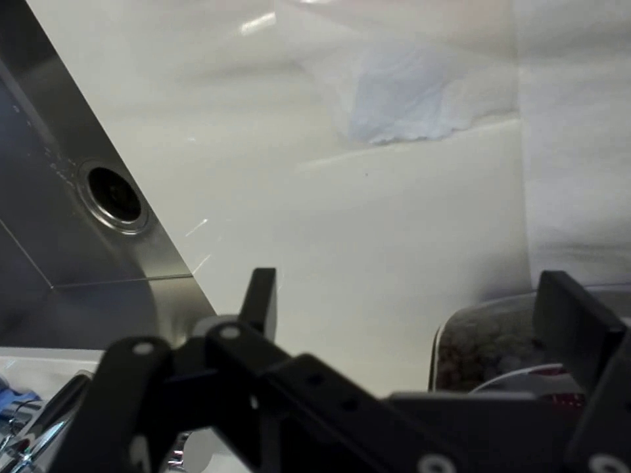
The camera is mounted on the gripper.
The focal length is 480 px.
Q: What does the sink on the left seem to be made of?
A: Shiny metal, likely stainless steel
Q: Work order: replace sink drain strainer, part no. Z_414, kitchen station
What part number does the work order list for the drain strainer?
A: Z_414
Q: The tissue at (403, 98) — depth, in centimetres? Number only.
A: 24.8
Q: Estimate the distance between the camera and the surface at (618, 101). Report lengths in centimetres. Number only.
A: 21.2
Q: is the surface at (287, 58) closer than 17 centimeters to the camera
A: Nope.
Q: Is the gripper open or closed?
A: The gripper is open, with its two black fingers spread apart.
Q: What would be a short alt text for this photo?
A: Robot gripper above a white counter beside a sink
